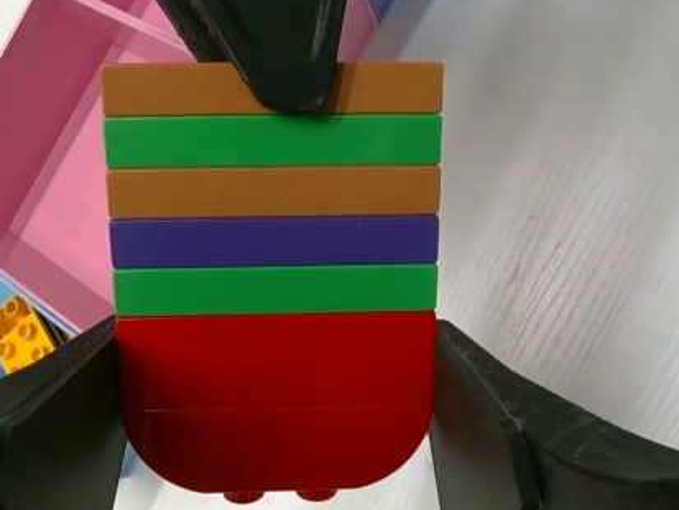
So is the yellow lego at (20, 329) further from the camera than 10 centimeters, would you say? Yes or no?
Yes.
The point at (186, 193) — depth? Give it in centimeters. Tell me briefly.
11.9 centimeters or so.
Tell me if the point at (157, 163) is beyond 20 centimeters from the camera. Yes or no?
No.
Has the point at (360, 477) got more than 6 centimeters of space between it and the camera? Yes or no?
Yes.
